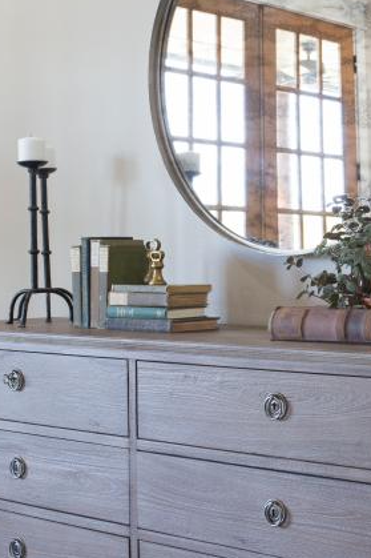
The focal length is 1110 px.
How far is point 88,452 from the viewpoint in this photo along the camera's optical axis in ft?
8.18

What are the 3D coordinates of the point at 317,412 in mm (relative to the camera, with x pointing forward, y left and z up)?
(2031, -242, -244)

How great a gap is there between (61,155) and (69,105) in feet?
0.48

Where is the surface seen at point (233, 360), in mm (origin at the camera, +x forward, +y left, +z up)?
(2166, -94, -158)

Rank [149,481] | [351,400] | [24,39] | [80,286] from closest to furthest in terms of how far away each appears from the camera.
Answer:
[351,400] < [149,481] < [80,286] < [24,39]

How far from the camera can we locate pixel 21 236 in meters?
3.42

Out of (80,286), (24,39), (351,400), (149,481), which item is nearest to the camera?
(351,400)

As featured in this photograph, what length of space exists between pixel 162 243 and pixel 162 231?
0.03 m

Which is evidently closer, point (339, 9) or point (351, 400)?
point (351, 400)

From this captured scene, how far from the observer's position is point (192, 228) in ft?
9.60

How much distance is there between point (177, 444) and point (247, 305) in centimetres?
59

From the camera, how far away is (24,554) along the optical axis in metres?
2.66

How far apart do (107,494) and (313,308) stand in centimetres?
65

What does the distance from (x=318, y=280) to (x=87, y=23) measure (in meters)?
1.28

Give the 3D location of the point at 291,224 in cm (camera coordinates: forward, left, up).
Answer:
(267, -26, 13)

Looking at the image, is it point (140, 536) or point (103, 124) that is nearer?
point (140, 536)

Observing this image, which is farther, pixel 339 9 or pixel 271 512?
pixel 339 9

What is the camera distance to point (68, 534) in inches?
100

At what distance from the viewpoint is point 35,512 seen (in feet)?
8.60

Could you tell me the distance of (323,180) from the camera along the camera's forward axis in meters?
2.61

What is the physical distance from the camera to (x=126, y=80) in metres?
3.09

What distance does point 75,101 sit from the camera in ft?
10.6

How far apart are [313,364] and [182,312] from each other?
0.58m
